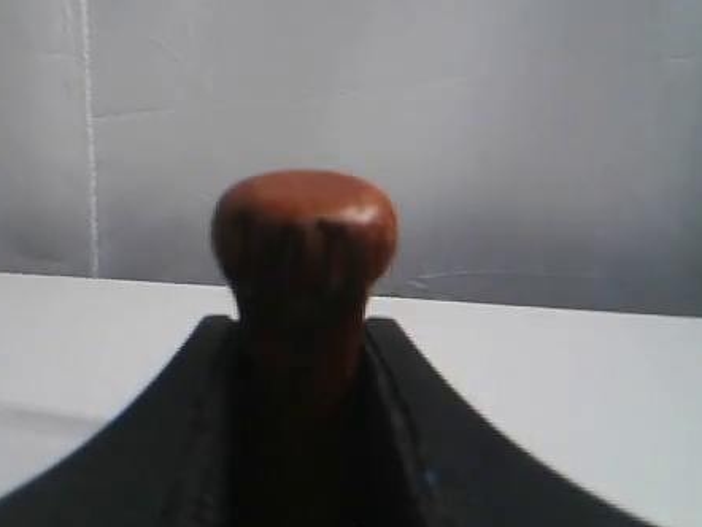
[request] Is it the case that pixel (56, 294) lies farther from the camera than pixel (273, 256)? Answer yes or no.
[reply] yes
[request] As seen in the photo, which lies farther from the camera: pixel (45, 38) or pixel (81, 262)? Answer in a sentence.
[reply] It would be pixel (81, 262).
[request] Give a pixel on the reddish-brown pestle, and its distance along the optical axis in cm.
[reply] (305, 227), 9.5 cm
